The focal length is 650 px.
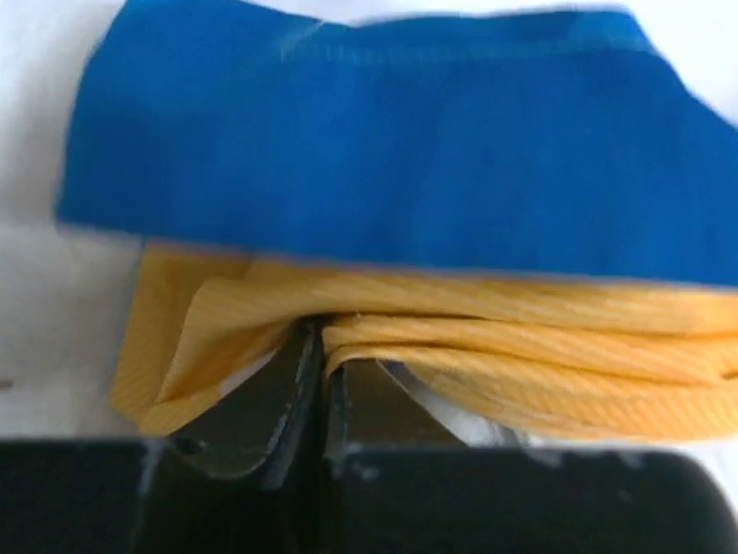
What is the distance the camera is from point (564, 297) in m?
0.151

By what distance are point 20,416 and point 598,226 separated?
16.1cm

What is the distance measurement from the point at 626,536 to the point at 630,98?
138 mm

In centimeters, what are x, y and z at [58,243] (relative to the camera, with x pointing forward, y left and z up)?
(18.0, 8.7, 1.0)

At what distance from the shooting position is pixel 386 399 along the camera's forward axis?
92 millimetres

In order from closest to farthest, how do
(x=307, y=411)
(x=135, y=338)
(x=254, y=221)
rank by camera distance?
1. (x=307, y=411)
2. (x=254, y=221)
3. (x=135, y=338)

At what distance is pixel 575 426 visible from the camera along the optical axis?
161mm

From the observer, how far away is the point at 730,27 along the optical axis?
1.308 ft

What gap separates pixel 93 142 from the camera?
15.3cm

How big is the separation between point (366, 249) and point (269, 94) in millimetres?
43

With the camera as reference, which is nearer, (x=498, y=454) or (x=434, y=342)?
(x=498, y=454)

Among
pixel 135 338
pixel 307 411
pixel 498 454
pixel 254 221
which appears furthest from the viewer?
pixel 135 338

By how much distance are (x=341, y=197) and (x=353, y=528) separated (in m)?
0.111

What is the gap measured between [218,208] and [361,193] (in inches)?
1.22

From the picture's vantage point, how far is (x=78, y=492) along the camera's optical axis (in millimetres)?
32

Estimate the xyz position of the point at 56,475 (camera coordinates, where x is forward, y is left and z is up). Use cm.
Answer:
(3.3, 1.6, -1.0)

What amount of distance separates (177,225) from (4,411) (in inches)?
3.38

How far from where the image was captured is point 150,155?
0.147m

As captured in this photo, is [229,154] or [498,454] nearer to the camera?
[498,454]

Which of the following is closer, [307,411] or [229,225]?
[307,411]

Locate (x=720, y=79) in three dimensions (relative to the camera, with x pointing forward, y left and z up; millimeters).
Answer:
(396, -217, 121)

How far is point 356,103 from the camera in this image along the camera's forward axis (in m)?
0.146

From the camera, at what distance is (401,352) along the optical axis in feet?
0.466
